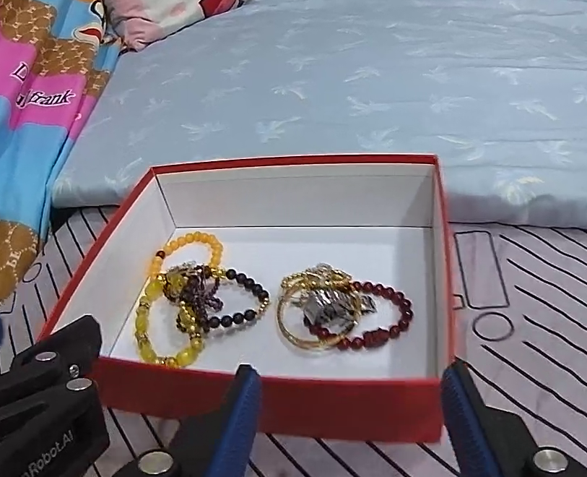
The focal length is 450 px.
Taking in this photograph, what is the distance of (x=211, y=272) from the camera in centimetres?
32.1

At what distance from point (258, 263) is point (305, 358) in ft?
0.319

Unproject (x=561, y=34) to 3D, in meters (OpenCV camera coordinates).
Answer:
(0.446, -0.364, 0.613)

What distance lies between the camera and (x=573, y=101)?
0.413 metres

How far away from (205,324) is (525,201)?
0.246m

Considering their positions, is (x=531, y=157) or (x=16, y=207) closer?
(x=531, y=157)

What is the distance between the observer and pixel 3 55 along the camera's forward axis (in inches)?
20.14

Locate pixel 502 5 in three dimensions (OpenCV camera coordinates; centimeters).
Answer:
(39.6, -47.1, 72.9)

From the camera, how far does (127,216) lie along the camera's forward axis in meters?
0.324

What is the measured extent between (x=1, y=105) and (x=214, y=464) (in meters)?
0.570

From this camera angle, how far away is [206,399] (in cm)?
21.3

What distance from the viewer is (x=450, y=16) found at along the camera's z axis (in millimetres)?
695

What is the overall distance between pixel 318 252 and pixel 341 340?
89 mm

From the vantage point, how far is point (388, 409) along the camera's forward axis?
19.1 cm

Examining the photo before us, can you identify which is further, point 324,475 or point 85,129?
point 85,129

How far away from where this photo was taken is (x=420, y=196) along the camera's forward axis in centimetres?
32.4

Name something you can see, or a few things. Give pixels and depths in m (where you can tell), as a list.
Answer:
- dark red bead bracelet (404, 310)
- red box (274, 405): 0.205 m
